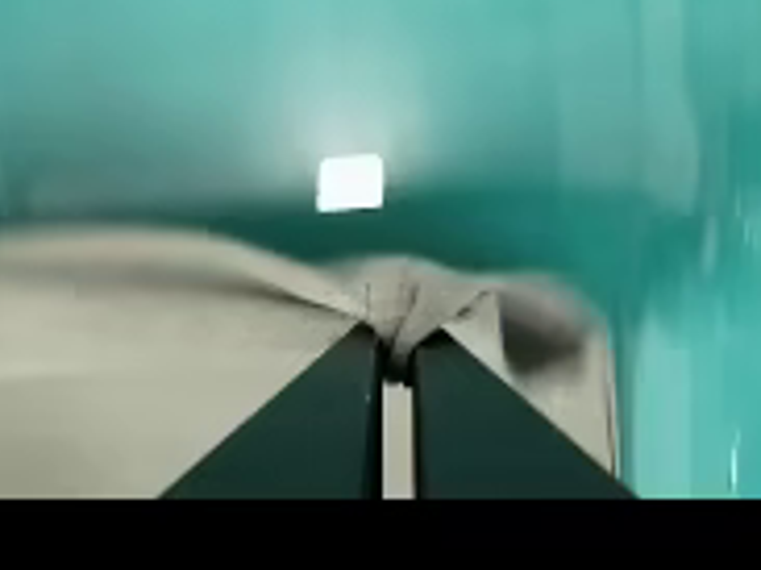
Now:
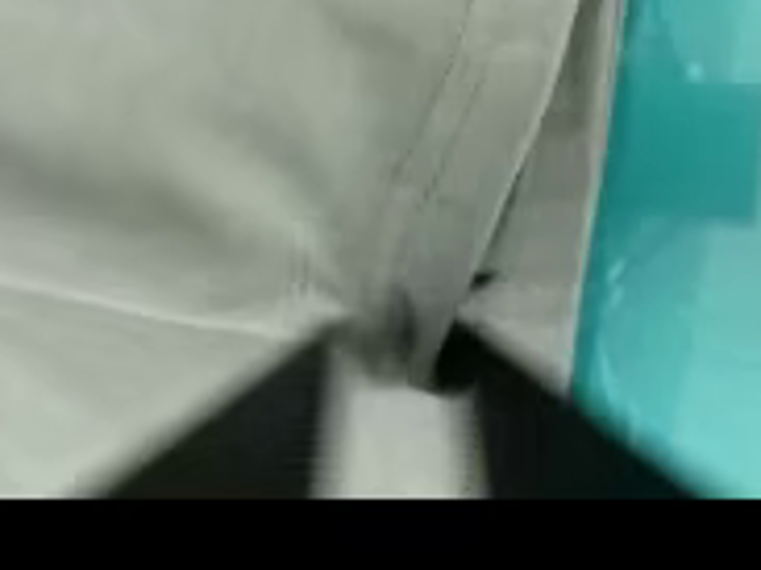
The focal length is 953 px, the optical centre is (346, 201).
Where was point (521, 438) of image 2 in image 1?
on the gripper
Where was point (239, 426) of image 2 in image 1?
on the gripper
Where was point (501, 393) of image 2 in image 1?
on the gripper
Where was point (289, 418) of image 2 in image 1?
on the gripper
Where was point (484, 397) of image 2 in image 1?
on the gripper
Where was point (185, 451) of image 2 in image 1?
on the gripper
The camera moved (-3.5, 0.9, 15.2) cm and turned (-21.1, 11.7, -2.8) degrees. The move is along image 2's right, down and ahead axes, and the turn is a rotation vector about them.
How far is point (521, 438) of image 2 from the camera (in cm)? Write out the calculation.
Match in image 1: it moves with the camera, so can't triangulate
Estimated depth ≈ 11.8 cm
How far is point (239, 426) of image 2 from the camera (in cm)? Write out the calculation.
Match in image 1: it moves with the camera, so can't triangulate
Estimated depth ≈ 12.1 cm
